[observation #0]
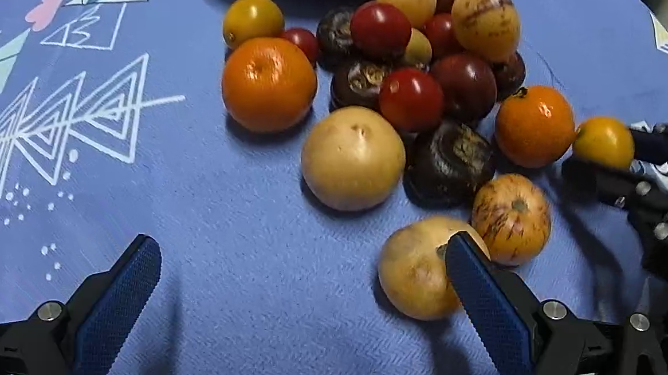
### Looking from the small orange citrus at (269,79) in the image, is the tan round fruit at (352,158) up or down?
down

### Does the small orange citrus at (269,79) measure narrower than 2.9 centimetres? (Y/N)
N

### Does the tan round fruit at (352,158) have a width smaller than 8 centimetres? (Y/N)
Y

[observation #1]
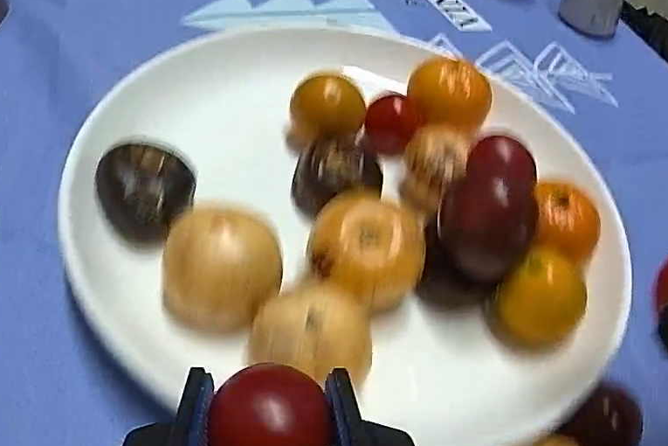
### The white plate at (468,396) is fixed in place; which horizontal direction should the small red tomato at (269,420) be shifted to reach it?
right

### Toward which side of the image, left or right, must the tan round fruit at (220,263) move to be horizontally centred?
right

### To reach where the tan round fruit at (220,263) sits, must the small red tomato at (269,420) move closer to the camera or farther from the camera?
farther

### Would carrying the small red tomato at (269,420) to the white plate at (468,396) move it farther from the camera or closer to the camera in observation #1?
farther

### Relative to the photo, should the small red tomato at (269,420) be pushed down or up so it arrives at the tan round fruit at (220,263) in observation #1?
up

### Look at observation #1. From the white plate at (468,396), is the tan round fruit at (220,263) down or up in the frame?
up

